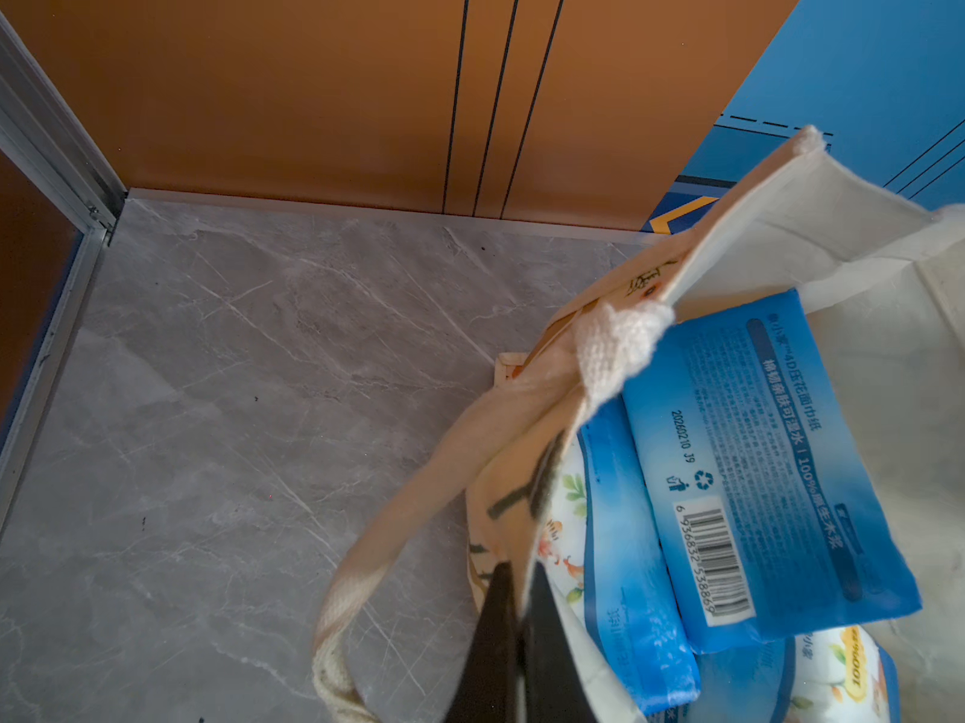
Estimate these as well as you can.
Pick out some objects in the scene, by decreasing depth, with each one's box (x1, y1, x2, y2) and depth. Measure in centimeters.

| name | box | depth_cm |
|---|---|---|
| blue tissue pack | [539, 398, 700, 715] | 19.6 |
| blue tissue pack | [623, 290, 921, 654] | 18.3 |

